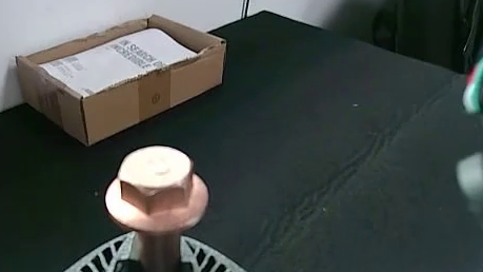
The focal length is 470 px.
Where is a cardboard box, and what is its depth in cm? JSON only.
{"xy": [92, 118], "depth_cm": 41.3}
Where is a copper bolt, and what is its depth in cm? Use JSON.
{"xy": [157, 197], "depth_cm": 9.4}
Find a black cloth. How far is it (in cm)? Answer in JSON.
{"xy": [325, 148], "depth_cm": 44.6}
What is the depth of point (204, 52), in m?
0.48
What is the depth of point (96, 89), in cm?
44.3
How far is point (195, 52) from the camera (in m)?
0.52
